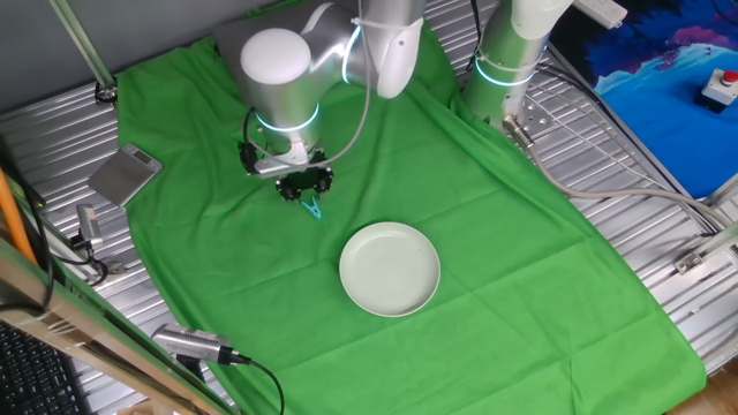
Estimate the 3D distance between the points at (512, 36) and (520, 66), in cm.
8.2
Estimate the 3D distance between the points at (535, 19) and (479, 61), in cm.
17.5
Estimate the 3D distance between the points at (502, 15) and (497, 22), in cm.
2.2
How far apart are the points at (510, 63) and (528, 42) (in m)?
0.061
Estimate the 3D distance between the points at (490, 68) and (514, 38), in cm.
9.7
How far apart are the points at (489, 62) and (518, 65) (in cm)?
5.7
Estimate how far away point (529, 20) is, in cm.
92.6
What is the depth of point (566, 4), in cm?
91.7
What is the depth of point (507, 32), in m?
0.972
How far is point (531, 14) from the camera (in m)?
0.912
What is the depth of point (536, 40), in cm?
98.5
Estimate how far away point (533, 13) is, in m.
0.910
